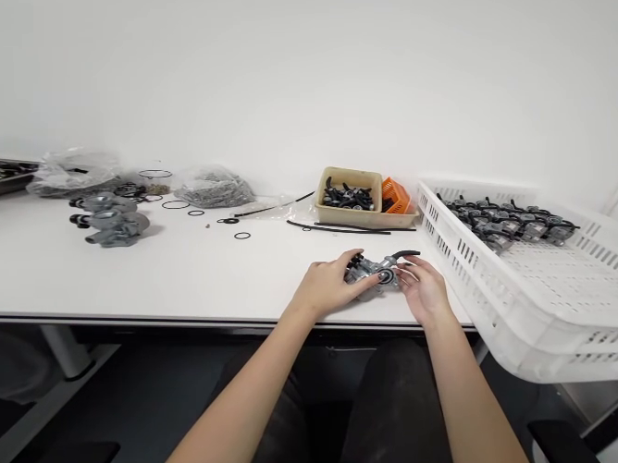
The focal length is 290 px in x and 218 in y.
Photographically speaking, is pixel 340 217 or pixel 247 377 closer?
pixel 247 377

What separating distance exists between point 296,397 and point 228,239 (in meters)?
0.410

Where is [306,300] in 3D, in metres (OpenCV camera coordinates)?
(0.002, 0.115, 0.399)

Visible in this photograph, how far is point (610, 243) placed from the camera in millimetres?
507

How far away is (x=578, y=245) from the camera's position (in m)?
0.602

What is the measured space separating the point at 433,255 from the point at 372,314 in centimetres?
23.9

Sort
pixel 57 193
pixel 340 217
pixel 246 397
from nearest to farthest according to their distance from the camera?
pixel 246 397, pixel 340 217, pixel 57 193

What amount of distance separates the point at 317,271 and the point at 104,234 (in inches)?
14.19

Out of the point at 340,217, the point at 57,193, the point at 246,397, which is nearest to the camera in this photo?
the point at 246,397

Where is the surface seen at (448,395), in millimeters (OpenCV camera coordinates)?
(156, 240, 324)

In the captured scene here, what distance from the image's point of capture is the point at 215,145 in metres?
0.977

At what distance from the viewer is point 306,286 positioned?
1.397 feet

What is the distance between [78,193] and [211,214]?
278mm

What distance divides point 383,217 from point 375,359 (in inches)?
16.61

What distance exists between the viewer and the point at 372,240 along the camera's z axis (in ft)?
2.078

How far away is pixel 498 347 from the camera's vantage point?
0.347 metres

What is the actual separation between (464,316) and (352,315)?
17.2 centimetres

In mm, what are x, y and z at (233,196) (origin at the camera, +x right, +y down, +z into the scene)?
(-171, -113, 750)

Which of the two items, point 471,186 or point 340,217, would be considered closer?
point 340,217

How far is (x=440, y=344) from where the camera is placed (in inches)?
14.05

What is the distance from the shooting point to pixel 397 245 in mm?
625

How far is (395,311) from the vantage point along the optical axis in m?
0.425
